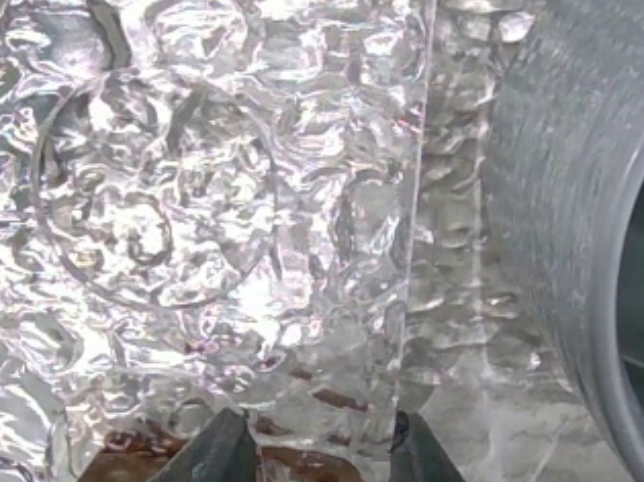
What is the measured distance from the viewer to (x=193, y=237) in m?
0.13

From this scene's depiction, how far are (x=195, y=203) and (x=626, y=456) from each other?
0.07m

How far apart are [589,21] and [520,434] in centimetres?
10.5

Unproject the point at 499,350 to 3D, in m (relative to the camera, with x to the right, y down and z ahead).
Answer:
(0.041, 0.025, 0.201)

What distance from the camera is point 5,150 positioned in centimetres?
13.1

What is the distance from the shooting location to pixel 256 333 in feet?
0.45

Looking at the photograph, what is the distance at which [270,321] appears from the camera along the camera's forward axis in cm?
13.7

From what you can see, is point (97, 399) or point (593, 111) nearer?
point (593, 111)

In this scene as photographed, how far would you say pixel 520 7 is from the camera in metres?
0.18

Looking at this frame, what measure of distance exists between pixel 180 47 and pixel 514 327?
10.7cm

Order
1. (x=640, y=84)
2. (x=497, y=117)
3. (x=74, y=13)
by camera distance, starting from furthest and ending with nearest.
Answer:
(x=497, y=117), (x=74, y=13), (x=640, y=84)

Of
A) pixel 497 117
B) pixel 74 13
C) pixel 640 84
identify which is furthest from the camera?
pixel 497 117

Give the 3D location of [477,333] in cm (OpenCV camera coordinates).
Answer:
(3.6, 2.1, 20.0)

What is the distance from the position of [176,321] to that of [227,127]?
0.03m

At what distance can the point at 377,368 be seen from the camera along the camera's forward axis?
5.51 inches

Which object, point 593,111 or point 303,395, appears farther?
point 303,395

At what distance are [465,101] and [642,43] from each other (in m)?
0.08

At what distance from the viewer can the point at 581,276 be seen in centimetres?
10.8

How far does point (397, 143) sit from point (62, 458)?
0.243ft

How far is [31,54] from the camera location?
0.417 ft

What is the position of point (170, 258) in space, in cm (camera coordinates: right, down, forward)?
(-2.3, 0.3, 13.5)

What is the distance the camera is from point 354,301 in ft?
0.45

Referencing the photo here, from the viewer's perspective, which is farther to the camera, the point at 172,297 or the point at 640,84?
the point at 172,297
